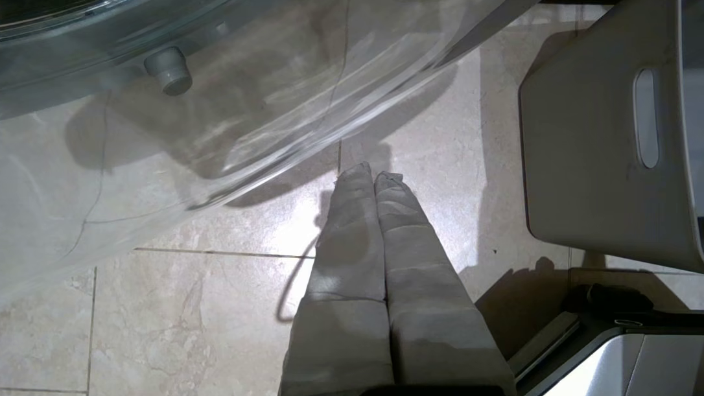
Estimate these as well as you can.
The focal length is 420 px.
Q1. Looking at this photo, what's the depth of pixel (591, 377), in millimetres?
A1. about 358 millimetres

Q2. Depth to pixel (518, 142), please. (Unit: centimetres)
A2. about 63.0 centimetres

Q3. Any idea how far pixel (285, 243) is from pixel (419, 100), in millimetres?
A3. about 285 millimetres

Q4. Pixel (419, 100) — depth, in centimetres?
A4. about 62.5 centimetres

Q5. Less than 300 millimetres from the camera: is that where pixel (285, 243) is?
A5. nope

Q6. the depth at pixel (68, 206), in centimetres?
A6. about 59.9 centimetres

